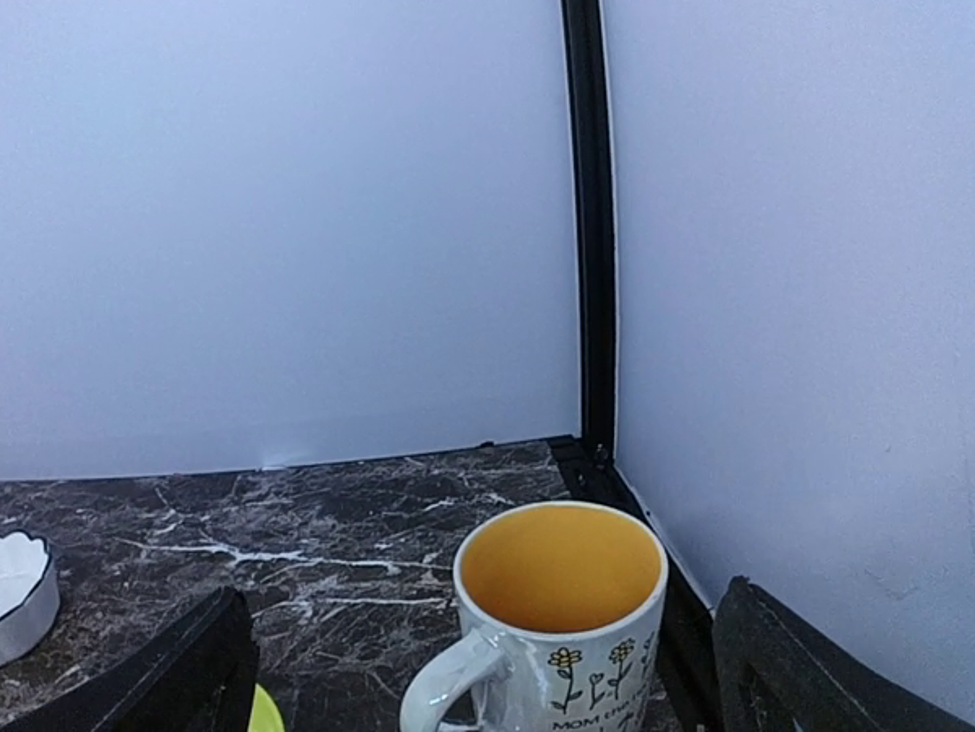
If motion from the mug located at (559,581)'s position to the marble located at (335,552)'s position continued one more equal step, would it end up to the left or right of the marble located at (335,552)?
left

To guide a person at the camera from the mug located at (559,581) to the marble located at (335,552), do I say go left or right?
left

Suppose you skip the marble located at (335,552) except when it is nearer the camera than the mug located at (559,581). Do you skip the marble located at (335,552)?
yes

